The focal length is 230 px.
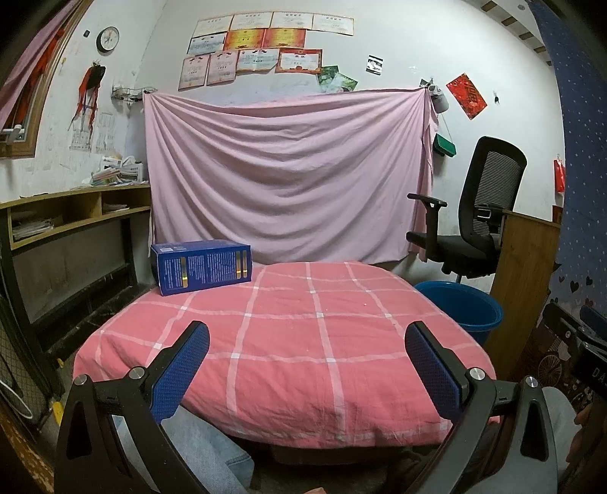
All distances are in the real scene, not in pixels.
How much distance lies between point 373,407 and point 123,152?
177.0cm

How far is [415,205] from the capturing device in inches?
51.07

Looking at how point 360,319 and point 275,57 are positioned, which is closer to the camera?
point 360,319

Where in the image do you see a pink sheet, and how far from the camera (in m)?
(288, 179), 1.206 m

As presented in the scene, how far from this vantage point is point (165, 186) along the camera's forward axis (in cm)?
111.8

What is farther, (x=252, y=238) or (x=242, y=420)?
(x=252, y=238)

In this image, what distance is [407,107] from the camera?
112.1 centimetres

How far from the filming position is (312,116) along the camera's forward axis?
111.5 centimetres

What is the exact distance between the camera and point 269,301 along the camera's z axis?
362 millimetres

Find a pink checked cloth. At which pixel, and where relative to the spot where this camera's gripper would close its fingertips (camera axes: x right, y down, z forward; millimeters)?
(288, 342), offset (-18, 65, 130)

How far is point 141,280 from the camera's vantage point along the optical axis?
136.1 centimetres

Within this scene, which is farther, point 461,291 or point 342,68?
point 342,68

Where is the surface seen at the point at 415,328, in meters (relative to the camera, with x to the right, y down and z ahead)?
(0.052, 0.034, 0.097)

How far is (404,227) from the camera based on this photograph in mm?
1335

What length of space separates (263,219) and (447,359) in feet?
4.077

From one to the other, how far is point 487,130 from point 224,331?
203.6cm

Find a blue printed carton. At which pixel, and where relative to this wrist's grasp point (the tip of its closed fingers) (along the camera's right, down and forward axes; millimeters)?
(201, 271), offset (-180, -10, 250)

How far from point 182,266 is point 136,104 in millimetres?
1550

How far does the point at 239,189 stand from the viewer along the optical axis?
3.930ft

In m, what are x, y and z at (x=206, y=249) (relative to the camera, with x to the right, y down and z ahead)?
(-0.171, -0.012, 0.384)
